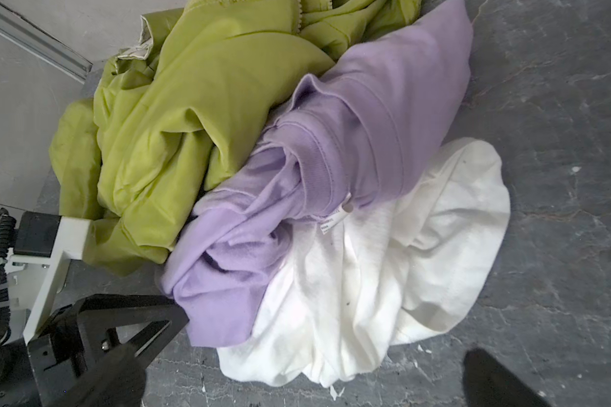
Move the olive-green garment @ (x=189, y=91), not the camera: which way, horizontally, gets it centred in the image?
Right
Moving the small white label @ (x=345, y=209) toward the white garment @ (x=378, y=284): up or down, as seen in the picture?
Down
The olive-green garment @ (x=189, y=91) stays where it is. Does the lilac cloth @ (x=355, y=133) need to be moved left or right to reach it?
Left
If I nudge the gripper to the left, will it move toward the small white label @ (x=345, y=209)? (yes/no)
No
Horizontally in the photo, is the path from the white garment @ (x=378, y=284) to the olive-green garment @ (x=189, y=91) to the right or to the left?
Left
